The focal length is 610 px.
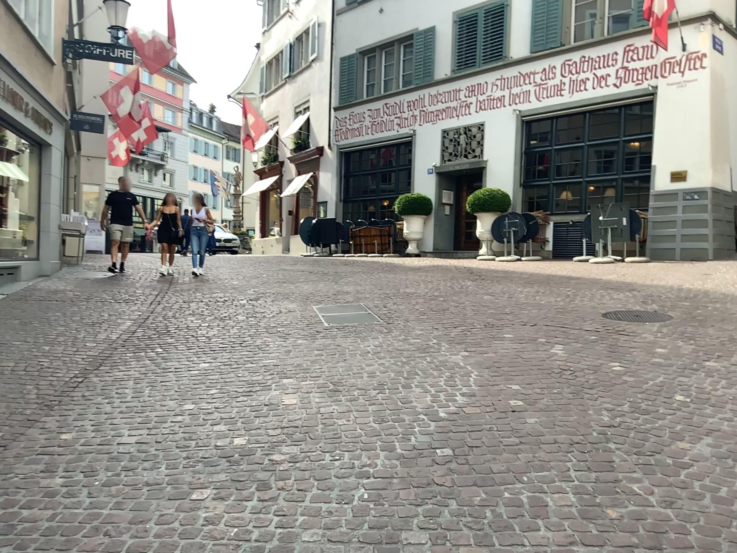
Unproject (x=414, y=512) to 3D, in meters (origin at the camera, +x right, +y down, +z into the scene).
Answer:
(0.23, 1.05, 2.74)

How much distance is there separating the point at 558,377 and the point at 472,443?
1.52 m

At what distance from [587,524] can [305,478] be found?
4.38ft

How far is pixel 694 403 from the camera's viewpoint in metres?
4.06

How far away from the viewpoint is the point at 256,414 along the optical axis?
400 centimetres

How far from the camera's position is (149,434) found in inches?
146

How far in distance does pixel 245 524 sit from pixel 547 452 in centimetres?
166

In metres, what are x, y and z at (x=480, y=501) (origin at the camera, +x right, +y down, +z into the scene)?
(0.55, 1.04, 2.83)

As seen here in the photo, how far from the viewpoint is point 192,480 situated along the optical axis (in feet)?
10.1

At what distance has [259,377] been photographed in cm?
484

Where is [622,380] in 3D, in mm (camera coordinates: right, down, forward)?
(1937, 772, 4582)

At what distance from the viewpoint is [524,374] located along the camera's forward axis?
479 centimetres

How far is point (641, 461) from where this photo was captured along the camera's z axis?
126 inches

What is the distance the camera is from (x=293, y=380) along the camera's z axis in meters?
4.75

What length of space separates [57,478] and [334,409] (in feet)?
5.47

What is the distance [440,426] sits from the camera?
3748 millimetres

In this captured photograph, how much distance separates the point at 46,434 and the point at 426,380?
2600 mm
